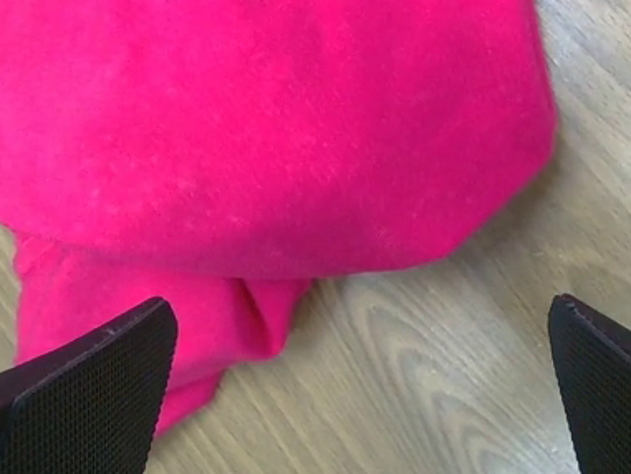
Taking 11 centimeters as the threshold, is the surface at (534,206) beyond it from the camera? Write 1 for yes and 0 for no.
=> 1
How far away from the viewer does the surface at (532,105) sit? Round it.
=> 19 centimeters.
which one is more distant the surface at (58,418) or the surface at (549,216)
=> The surface at (549,216).
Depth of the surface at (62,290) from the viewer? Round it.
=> 23 centimeters.
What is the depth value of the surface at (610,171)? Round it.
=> 21 centimeters.
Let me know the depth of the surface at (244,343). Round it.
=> 23 centimeters.
